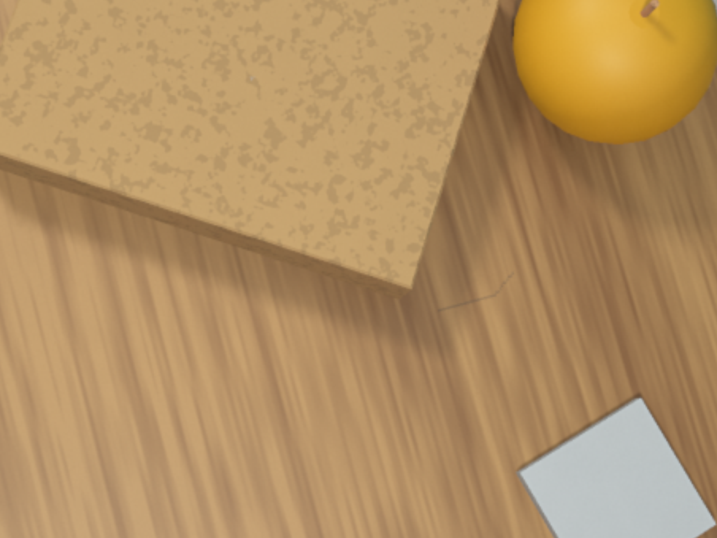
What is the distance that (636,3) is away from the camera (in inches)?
17.38

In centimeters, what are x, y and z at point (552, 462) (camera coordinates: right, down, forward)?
(6.1, 6.1, 47.4)

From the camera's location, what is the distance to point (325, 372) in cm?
47.6

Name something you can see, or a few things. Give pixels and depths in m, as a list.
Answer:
- tile [616, 499]: 0.475 m
- box [238, 64]: 0.456 m

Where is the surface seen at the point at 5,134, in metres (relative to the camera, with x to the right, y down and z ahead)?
(-0.104, -0.040, 0.445)

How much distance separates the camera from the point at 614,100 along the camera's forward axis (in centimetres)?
44.7

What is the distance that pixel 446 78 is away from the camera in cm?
46.3

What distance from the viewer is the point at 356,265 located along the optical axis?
0.452 metres

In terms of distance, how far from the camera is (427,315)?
482 millimetres

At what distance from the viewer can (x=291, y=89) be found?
1.499 ft

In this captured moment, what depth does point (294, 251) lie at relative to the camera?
0.452 metres
